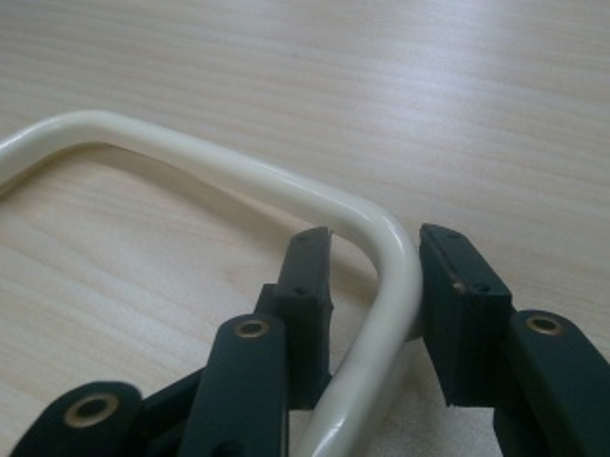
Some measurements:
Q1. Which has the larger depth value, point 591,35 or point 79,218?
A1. point 591,35

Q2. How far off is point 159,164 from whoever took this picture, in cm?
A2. 16.7 cm

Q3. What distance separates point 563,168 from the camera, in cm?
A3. 14.8 cm

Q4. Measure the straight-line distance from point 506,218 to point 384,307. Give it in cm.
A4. 7.6 cm

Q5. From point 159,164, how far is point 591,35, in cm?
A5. 21.5 cm

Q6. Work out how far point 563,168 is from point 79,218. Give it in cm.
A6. 17.9 cm

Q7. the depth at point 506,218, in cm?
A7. 13.8 cm

